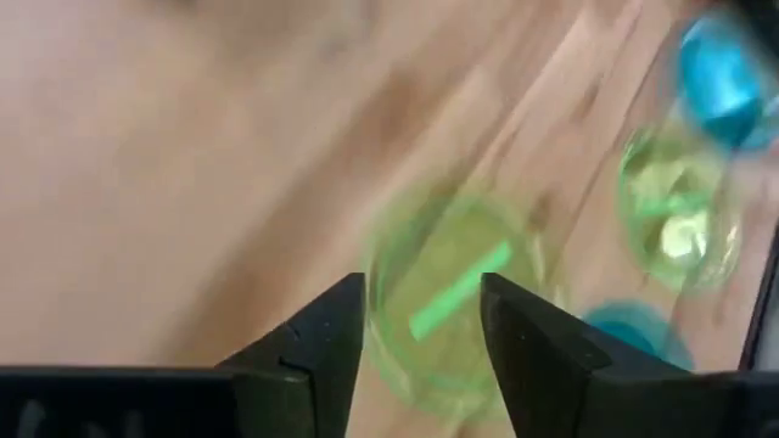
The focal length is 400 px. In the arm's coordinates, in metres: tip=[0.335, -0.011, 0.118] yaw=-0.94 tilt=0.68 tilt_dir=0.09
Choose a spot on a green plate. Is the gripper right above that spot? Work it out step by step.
Green plate: pixel (457, 298)
Going straight down, the gripper lands at: (322, 301)
Offset right in the picture ≈ 0.090 m
Offset up in the picture ≈ 0.003 m
Picture right, in the arm's axes = (cos(yaw), sin(yaw)) = (cos(-0.94), sin(-0.94)) = (0.590, -0.808)
Picture up, in the arm's axes = (-sin(yaw), cos(yaw)) = (0.808, 0.590)
Move = offset right × picture right + offset up × picture up = 0.090 × (0.590, -0.808) + 0.003 × (0.808, 0.590) = (0.056, -0.071) m
Goal = tip + move = (0.335, -0.011) + (0.056, -0.071) = (0.391, -0.082) m
Distance to move = √(0.056² + (-0.071)²) = 0.090 m
Lined up (within 0.02 m)? 0.090 ≥ 0.02, so no
